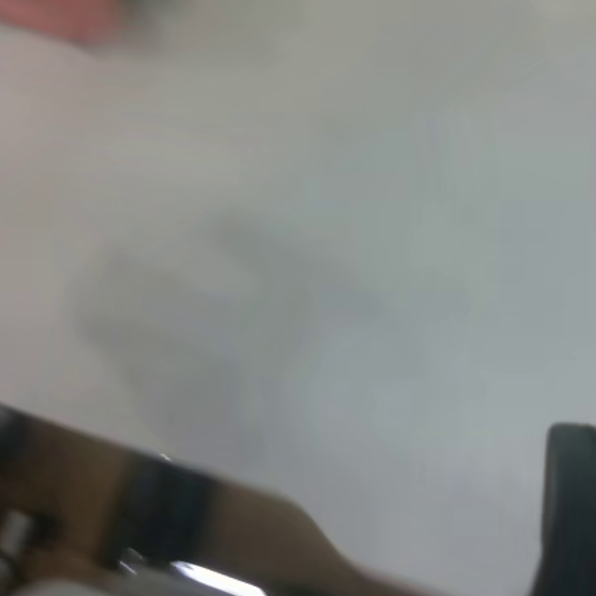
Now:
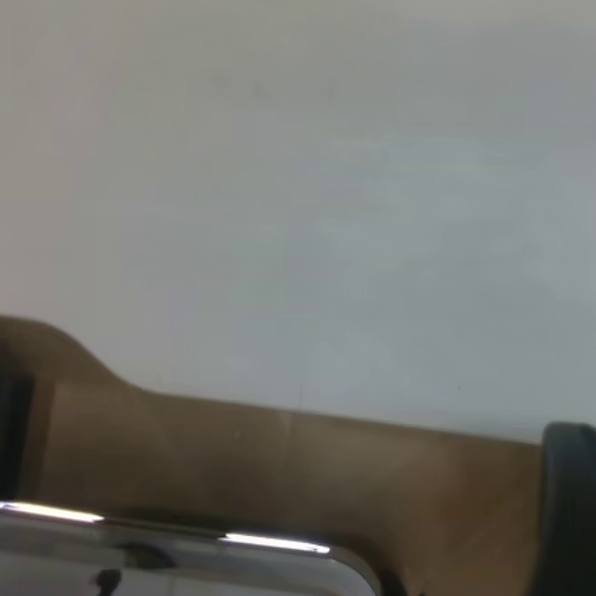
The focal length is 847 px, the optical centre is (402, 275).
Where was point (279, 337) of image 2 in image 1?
[464, 554]
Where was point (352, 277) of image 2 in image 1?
[528, 514]
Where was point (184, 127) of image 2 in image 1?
[410, 367]
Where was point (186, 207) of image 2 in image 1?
[403, 432]
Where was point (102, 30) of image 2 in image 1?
[359, 281]
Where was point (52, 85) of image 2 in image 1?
[316, 321]
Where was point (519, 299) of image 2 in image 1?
out of view
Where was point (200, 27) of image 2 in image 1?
[432, 288]
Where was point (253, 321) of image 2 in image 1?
[444, 537]
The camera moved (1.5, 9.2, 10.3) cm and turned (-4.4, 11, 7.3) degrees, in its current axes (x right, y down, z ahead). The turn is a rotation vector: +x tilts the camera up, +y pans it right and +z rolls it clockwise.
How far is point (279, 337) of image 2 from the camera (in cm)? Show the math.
Match in image 1: (464, 554)
Lens distortion: small
Corrected for the turn = (464, 554) rotated by (4.4, -11, -7.3) degrees = (332, 484)
Disparity in y = 484 - 337 = 147 px
Pixels from centre = 484 - 275 = 209 px
Depth = (focal length * move down - pixels from centre * move ahead) / disparity = (847 * 9.2 - 209 * 10.3) / 147 = (7792.4 - 2152.7) / 147 = 5639.7 / 147 = 38.4 cm
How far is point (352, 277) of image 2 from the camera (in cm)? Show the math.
Match in image 1: (528, 514)
Lens distortion: small
Corrected for the turn = (528, 514) rotated by (4.4, -11, -7.3) degrees = (388, 435)
Disparity in y = 435 - 277 = 158 px
Pixels from centre = 435 - 275 = 160 px
Depth = (focal length * move down - pixels from centre * move ahead) / disparity = (847 * 9.2 - 160 * 10.3) / 158 = (7792.4 - 1648) / 158 = 6144.4 / 158 = 38.9 cm
